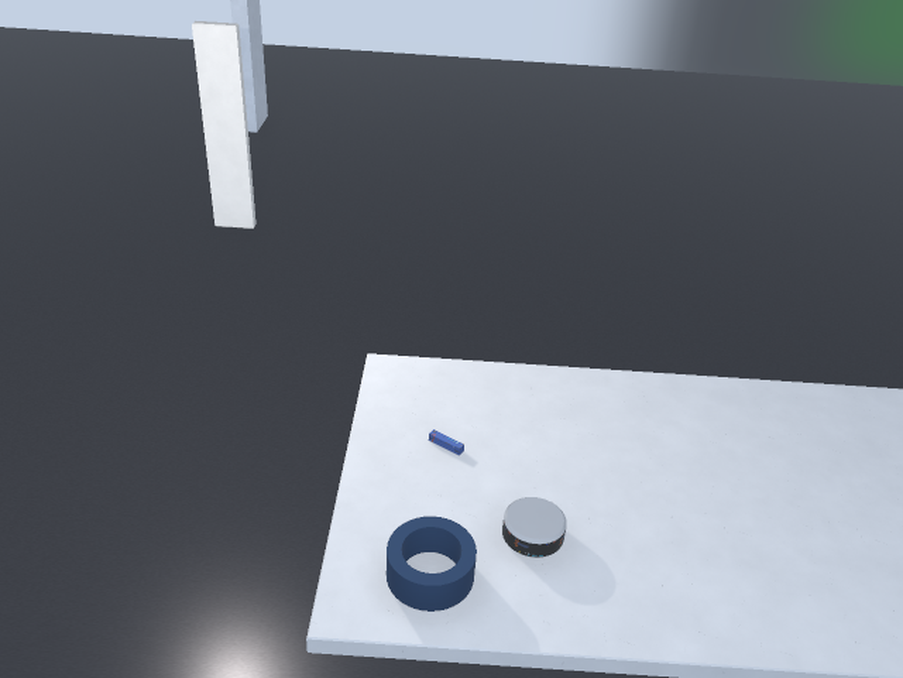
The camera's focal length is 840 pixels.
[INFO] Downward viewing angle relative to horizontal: 34 degrees
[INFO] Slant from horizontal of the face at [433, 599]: 90 degrees
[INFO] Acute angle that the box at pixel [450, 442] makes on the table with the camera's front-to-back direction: 58 degrees
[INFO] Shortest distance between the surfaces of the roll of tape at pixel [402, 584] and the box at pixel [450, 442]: 18 centimeters
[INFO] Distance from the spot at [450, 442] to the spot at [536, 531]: 22 centimeters
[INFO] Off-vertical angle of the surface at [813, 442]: 90 degrees
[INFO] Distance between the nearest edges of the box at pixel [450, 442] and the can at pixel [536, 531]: 14 centimeters
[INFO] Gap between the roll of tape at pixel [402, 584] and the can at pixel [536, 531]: 6 centimeters
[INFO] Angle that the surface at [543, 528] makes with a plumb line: 90 degrees
